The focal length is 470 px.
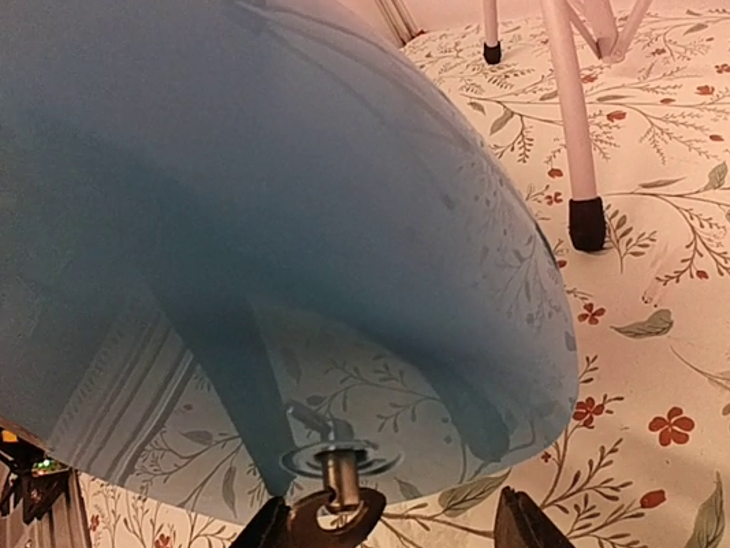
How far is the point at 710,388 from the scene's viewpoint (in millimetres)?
142

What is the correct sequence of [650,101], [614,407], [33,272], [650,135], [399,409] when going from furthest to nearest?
1. [650,101]
2. [650,135]
3. [614,407]
4. [399,409]
5. [33,272]

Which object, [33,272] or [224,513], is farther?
[224,513]

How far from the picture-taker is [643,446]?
14.4cm

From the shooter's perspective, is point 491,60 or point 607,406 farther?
point 491,60

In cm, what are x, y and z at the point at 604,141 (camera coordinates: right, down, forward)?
(16.0, -9.0, 27.5)

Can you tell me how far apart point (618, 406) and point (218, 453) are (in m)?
0.154

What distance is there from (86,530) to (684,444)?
1.224 feet

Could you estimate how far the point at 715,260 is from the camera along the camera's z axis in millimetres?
175

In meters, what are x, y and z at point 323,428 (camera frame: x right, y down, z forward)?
(-0.007, 0.024, 0.071)

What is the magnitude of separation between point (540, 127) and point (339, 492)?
1.055 feet

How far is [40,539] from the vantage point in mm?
285

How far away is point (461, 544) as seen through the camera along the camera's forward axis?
156 millimetres

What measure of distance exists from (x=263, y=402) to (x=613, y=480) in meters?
0.142

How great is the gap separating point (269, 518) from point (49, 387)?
0.160 ft

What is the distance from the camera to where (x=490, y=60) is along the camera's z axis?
0.450 metres

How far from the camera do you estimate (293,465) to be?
7.8 centimetres

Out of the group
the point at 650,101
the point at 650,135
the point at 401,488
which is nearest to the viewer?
the point at 401,488

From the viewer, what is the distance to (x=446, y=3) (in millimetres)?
634

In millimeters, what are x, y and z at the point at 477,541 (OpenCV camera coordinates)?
(42, 102, 153)

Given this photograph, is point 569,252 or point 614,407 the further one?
point 569,252

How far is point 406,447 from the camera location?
0.259 feet
